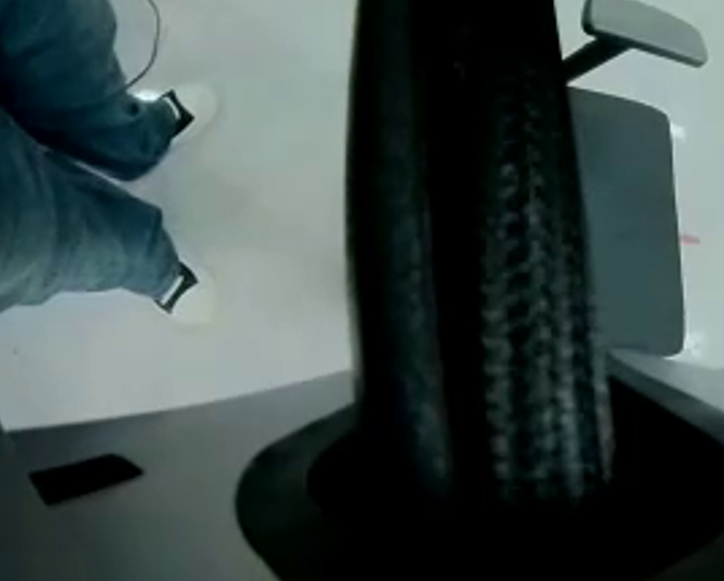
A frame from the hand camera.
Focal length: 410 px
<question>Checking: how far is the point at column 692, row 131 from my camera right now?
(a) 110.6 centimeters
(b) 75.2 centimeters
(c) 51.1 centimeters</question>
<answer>a</answer>
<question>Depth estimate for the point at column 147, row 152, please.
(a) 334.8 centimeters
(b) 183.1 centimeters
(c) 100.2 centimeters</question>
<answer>c</answer>
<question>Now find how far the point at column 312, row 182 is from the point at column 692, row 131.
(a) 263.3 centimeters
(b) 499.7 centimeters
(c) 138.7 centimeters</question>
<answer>c</answer>
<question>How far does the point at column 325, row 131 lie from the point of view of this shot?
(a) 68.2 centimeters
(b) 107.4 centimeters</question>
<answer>b</answer>
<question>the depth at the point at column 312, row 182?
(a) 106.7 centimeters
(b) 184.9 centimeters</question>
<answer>a</answer>
